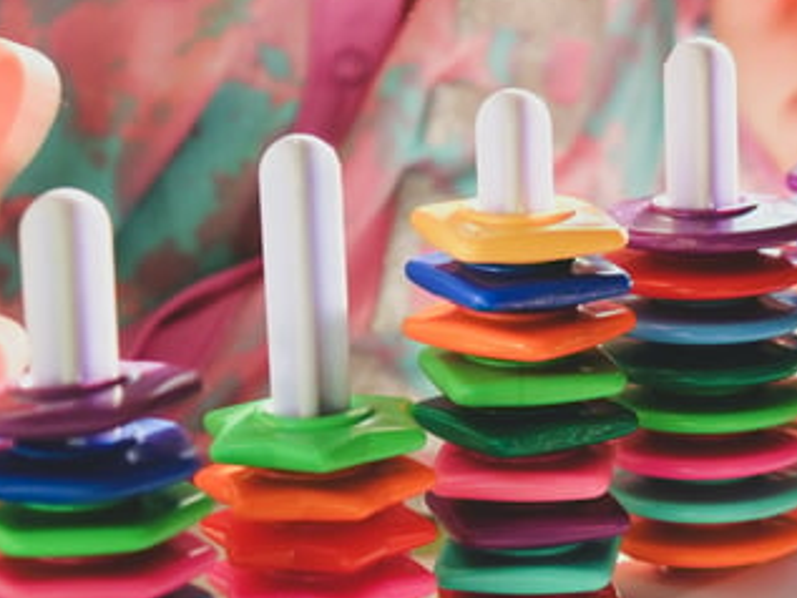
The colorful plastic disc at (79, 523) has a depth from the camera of 21.2 in.
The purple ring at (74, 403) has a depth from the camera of 21.0 in.
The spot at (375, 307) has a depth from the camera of 32.0 in.
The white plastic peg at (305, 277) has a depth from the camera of 22.4 in.
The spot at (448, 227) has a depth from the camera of 23.5 in.
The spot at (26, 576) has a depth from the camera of 21.2 in.
